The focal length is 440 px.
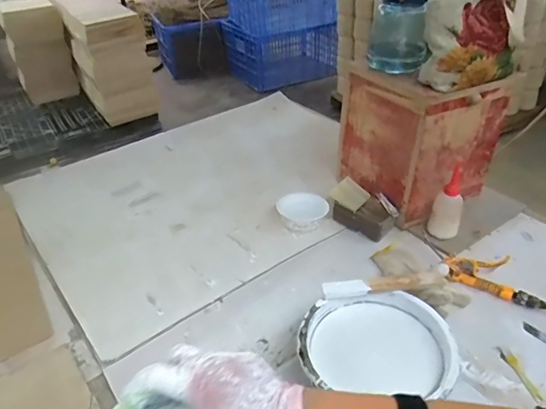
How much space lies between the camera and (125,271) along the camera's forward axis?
908 mm

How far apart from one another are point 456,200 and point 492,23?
13.34 inches

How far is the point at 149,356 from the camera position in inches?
28.94

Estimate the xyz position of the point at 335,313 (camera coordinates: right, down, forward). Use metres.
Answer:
(0.103, 0.180, 0.728)

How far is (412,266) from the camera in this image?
84.9 centimetres

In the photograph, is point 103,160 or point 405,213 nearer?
point 405,213

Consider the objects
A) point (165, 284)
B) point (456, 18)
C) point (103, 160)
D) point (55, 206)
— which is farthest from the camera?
point (103, 160)

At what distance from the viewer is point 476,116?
2.946 feet

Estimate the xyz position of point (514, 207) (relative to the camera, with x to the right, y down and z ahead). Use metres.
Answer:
(0.570, 0.006, 1.036)

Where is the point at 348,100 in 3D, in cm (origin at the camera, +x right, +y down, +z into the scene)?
(17.4, -24.0, 101.3)

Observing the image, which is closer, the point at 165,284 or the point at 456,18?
the point at 456,18

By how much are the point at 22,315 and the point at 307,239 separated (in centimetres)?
57.9

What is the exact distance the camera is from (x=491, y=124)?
3.025 ft

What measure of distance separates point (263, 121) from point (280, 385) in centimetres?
113.7

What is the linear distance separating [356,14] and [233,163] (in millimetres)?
1864

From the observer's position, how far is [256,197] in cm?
107.6

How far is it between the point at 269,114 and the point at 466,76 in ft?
2.43

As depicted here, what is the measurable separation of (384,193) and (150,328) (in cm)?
57.4

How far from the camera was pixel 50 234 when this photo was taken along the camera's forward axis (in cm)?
100.4

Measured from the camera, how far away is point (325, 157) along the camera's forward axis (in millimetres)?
1158

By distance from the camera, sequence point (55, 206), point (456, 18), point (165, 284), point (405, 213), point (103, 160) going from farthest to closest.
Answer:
point (103, 160) → point (55, 206) → point (405, 213) → point (165, 284) → point (456, 18)

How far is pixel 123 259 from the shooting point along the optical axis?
93.9cm

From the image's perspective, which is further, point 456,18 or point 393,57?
point 393,57
